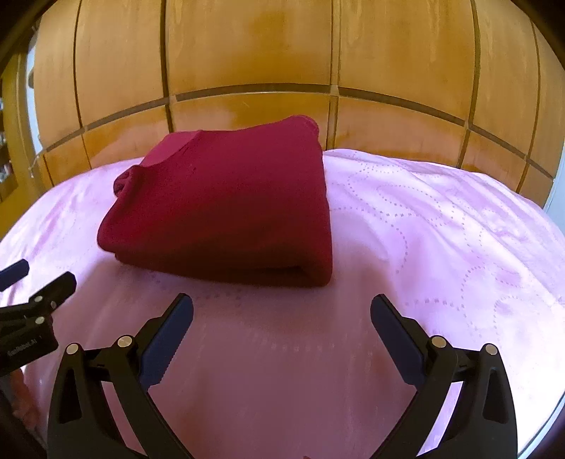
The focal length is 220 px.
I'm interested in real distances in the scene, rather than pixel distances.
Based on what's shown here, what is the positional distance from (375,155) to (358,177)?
0.398ft

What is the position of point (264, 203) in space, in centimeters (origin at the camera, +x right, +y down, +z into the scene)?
(-1.4, -2.8, 18.0)

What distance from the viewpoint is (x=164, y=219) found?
6.48 inches

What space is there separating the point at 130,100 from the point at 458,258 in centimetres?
77.3

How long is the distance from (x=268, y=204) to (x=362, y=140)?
43.9 cm

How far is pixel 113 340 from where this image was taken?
0.117 metres

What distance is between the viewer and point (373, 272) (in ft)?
0.558

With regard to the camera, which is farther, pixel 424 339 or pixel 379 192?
pixel 379 192

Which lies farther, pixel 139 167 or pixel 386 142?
pixel 386 142

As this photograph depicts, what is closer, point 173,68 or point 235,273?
point 235,273

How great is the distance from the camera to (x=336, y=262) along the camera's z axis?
180mm

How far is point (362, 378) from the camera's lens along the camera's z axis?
10.9cm

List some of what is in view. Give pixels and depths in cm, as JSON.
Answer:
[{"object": "bedspread", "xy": [441, 229], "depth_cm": 21.2}]

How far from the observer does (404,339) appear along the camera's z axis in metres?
0.073

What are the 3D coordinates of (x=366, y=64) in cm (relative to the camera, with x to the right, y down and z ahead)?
(19.6, -40.0, 36.2)

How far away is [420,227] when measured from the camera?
0.694 ft

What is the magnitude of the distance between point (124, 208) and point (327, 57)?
0.497 meters

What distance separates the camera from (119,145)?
1.644 ft
